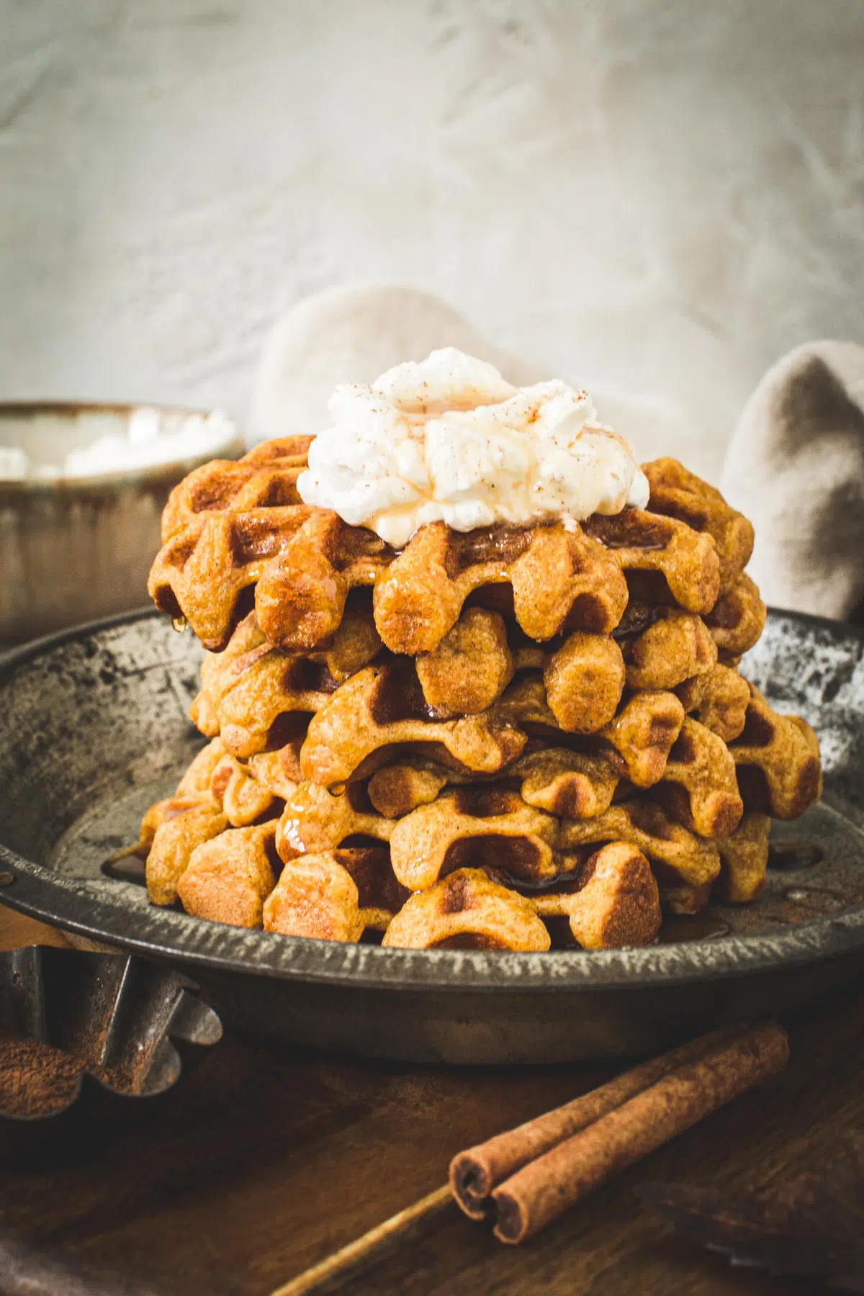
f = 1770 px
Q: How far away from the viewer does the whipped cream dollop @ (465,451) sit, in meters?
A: 0.343 meters
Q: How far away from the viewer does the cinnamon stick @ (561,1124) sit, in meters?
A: 0.307 meters
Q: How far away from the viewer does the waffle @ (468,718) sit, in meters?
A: 0.352 meters
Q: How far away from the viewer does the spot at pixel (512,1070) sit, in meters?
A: 0.333 meters
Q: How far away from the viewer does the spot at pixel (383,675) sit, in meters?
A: 0.358 meters
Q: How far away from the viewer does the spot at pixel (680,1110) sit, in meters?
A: 0.310 meters
